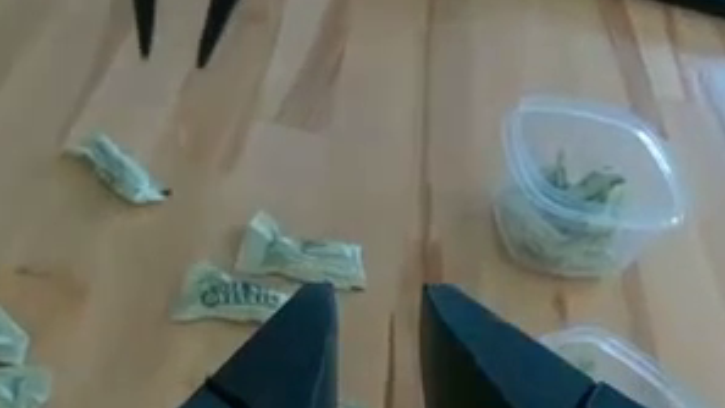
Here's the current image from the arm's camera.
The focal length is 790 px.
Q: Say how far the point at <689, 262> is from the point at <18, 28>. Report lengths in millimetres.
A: Around 399mm.
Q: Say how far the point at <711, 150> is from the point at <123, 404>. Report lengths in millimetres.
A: Around 409mm.
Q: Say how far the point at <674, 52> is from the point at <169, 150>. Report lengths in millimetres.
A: Around 410mm.
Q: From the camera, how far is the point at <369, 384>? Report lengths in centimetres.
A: The depth is 33.6cm.
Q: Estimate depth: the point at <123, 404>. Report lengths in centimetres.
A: 30.1cm.
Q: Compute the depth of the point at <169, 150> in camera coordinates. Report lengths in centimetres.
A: It's 40.6cm away.
